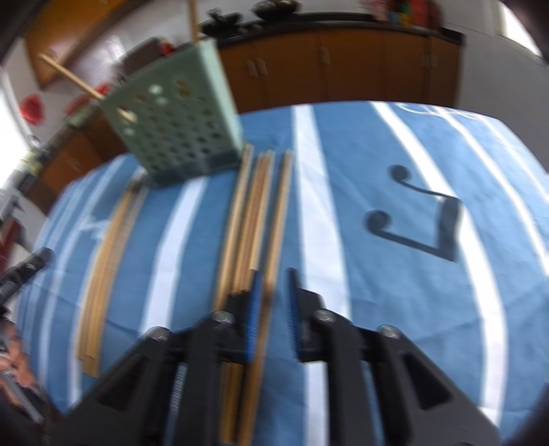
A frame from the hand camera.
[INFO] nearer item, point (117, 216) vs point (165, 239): Point (165, 239)
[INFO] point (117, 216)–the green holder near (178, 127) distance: 16 centimeters
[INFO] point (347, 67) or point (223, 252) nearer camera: Point (223, 252)
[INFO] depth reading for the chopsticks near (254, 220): 18 centimeters
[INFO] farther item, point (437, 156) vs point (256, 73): Point (256, 73)
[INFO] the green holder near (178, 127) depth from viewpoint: 18 centimeters
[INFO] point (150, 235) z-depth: 20 centimeters
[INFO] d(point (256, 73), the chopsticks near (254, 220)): 124 centimeters
